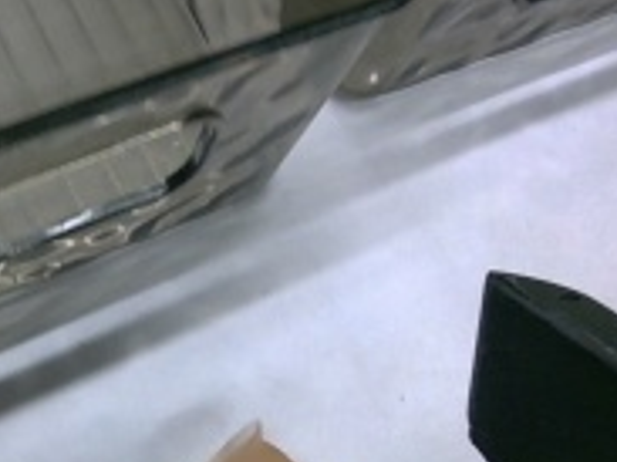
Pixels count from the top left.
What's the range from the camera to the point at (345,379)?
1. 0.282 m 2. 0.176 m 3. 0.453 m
2. 0.176 m
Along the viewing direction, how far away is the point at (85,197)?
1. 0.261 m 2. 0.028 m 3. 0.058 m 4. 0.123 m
4. 0.123 m
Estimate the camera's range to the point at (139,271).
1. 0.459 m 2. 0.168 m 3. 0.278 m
2. 0.168 m
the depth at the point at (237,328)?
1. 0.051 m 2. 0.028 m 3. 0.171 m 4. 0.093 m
3. 0.171 m
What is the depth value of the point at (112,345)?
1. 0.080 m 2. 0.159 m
2. 0.159 m
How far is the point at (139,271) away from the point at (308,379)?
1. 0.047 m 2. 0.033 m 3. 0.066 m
1. 0.047 m
